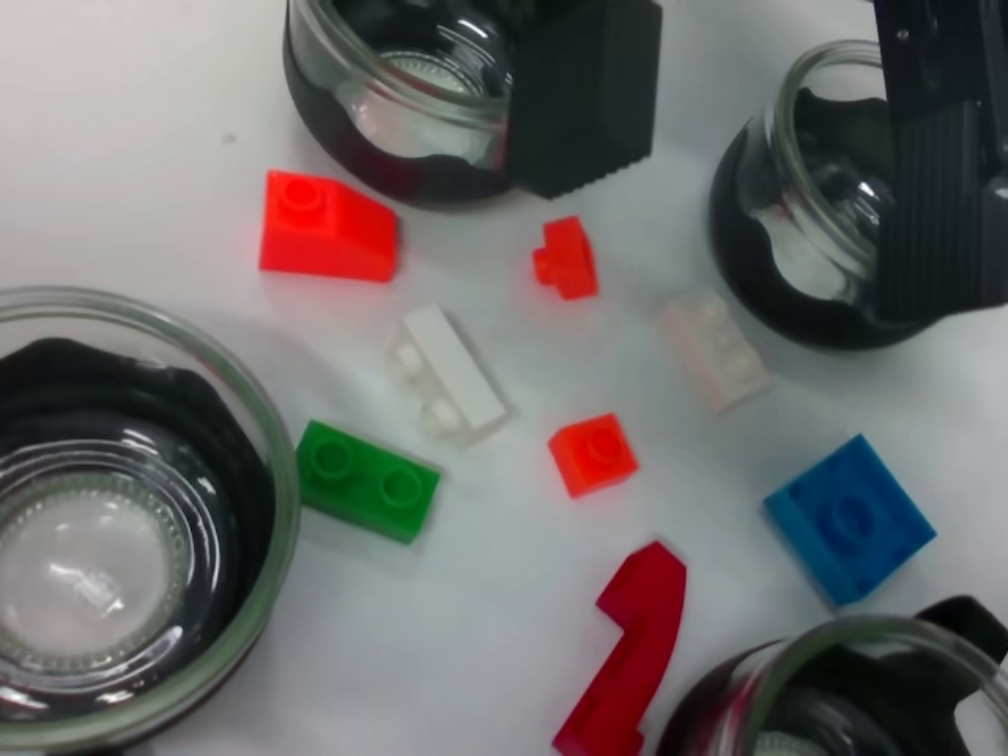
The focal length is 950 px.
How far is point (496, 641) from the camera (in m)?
0.210
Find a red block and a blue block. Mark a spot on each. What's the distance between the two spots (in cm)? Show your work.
Red block: at (323, 229), depth ≈ 22.0 cm
Blue block: at (844, 512), depth ≈ 23.8 cm
Difference in the image plane ≈ 14.3 cm
Depth difference = 23.8 - 22.0 = 1.8 cm
Straight-line distance = √(difference in the image plane² + depth difference²) = √(14.3² + 1.8²) = 14.4 cm
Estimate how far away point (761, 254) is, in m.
0.246
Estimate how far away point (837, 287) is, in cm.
23.9
